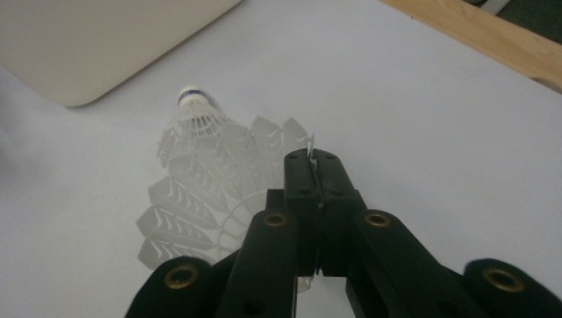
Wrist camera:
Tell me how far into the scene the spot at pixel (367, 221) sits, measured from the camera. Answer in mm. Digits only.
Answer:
71
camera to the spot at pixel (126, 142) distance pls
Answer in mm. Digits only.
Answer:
251
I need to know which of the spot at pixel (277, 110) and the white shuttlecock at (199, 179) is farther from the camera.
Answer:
spot at pixel (277, 110)
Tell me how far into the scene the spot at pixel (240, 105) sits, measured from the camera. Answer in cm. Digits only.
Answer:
26.8
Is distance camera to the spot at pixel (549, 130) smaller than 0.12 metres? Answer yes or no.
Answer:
No
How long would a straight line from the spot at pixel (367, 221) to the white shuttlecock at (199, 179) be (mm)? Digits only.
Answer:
109
